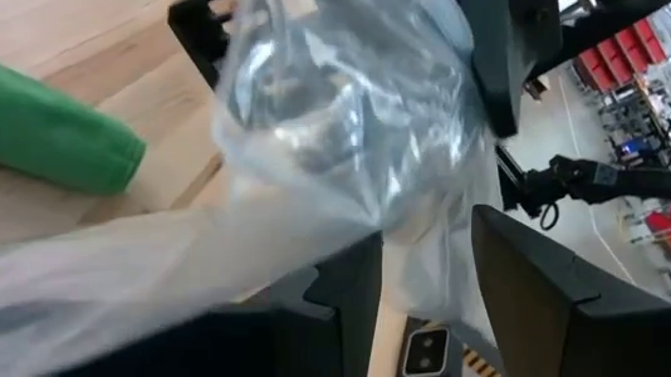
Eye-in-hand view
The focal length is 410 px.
Question: Moving the green roll away from the photo's centre by pulling: which side is the puller on, left or right?
Answer: left

Question: Would turning the camera left swing it away from or toward the green roll?
Answer: toward

